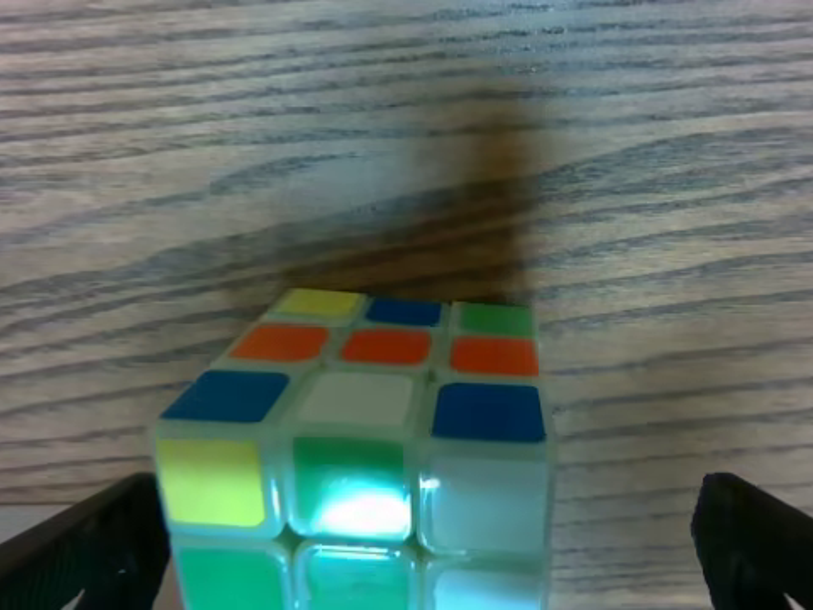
(1) What 3D move, in the hand's own frame, puts the fingertips on the small pastel puzzle cube located at 356,438? In centimetres, please.
Solution: The move that takes the tool tip to the small pastel puzzle cube located at 356,438, in its own frame, is 0.9 centimeters to the left, 2.3 centimeters up and 1.1 centimeters back.
